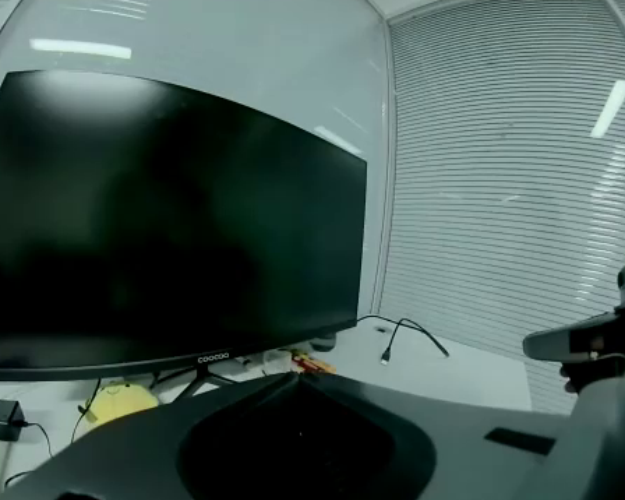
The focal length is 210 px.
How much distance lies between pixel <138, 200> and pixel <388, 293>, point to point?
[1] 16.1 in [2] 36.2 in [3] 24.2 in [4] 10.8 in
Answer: 2
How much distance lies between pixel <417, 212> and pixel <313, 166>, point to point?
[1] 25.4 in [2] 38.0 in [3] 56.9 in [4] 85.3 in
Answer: 1
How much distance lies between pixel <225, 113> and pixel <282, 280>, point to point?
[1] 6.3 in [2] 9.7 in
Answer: 2
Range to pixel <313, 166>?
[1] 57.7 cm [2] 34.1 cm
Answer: 2
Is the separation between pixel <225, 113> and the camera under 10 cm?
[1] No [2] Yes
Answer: 1
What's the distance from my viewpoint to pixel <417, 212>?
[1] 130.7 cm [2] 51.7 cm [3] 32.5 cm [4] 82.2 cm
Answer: 4
